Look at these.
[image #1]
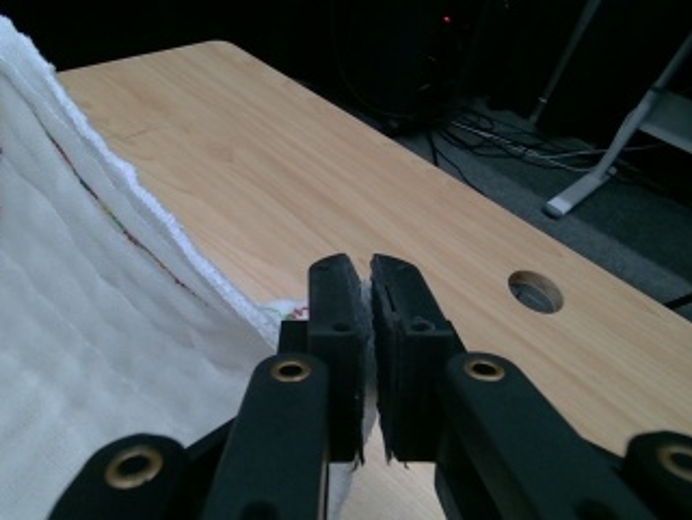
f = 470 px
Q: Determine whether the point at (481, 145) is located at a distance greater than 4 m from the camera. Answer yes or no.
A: no
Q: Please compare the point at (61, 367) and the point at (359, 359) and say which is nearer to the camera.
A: The point at (359, 359).
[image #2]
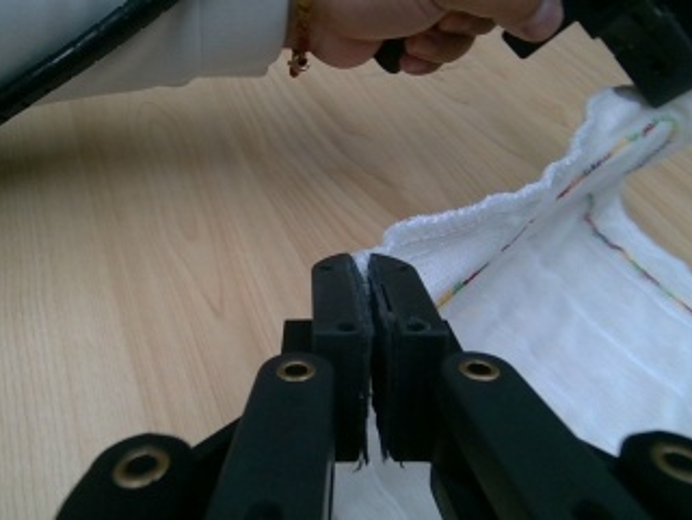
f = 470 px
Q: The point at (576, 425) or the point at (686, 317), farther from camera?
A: It's the point at (686, 317).
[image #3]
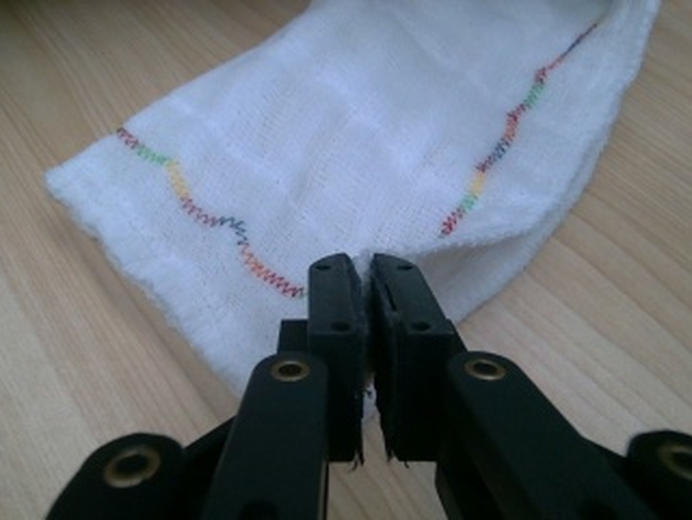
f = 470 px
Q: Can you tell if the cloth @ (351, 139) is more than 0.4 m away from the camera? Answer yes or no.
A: no
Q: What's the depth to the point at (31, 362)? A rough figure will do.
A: Depth: 0.13 m.
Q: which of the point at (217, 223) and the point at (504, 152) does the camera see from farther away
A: The point at (504, 152).
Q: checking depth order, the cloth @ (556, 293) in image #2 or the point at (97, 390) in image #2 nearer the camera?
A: The point at (97, 390) in image #2.
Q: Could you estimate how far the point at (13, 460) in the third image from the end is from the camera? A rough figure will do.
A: Roughly 0.23 m from the viewpoint.
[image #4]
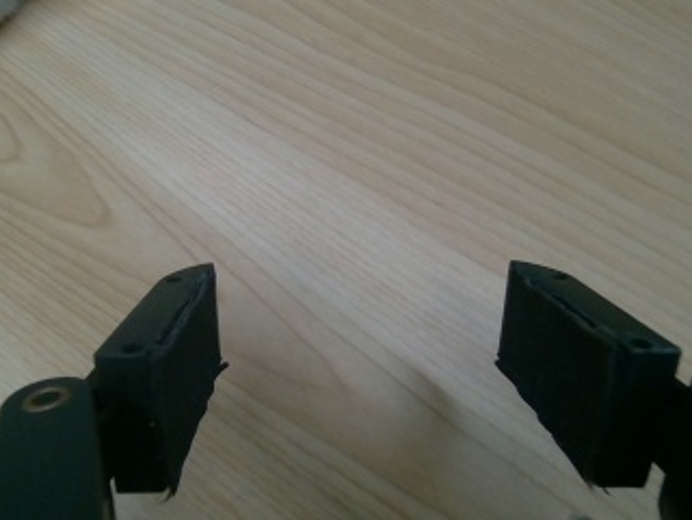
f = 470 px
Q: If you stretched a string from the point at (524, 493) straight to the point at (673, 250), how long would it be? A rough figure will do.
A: That's roughly 0.10 m.
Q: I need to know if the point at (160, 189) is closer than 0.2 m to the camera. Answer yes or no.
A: yes
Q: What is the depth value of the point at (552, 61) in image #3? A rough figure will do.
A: The depth is 0.21 m.
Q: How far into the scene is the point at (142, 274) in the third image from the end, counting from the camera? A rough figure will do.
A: Approximately 0.22 m.
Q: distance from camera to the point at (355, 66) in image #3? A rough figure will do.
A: Its depth is about 0.19 m.
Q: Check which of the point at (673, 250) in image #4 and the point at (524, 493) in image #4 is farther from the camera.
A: The point at (673, 250) in image #4 is deeper.
